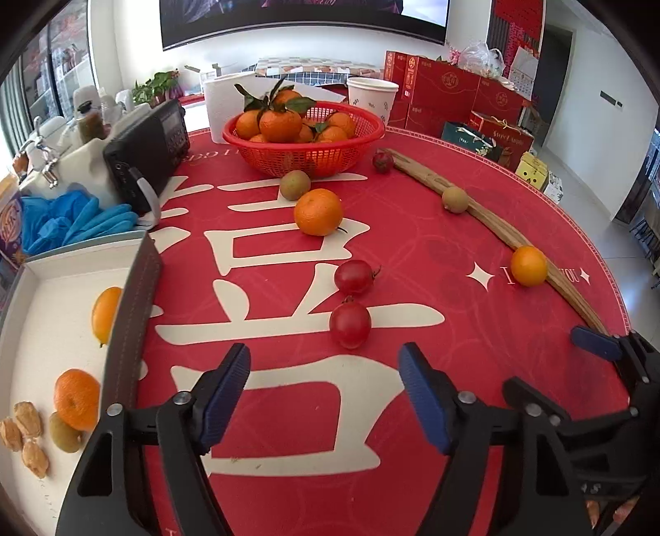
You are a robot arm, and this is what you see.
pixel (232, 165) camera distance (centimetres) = 26
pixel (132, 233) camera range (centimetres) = 14
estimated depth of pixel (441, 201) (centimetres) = 23
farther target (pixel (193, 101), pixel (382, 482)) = pixel (193, 101)
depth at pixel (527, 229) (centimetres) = 22
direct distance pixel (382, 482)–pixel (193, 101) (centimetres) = 176
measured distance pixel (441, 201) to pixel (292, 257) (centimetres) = 16
